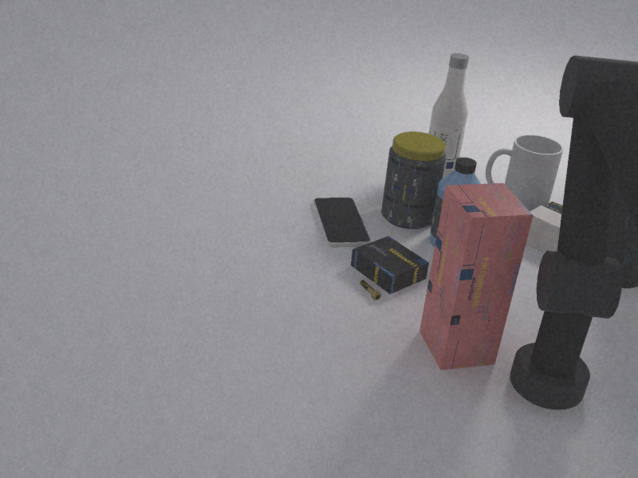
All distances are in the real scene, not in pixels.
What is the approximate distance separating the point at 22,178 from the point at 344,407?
2.357 ft

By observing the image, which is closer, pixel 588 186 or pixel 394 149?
pixel 588 186

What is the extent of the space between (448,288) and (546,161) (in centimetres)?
43.9

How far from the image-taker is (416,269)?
3.354 ft

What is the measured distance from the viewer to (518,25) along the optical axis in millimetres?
2297

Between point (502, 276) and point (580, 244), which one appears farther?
point (502, 276)

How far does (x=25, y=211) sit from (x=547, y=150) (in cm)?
85.1

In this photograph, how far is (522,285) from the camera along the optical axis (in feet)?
3.454

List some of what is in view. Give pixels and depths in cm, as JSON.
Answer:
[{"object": "box", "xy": [473, 273], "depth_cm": 81.3}]

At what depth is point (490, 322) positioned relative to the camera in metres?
0.859

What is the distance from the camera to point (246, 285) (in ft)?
3.294

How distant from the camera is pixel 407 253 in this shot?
104.9cm

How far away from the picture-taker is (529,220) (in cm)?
79.1

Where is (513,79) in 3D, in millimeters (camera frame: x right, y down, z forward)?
(490, -402, 1845)

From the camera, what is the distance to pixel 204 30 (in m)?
2.011

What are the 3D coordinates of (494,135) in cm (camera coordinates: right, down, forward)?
(36.3, -21.6, 152.4)

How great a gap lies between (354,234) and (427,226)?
0.131m

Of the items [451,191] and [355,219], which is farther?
[355,219]
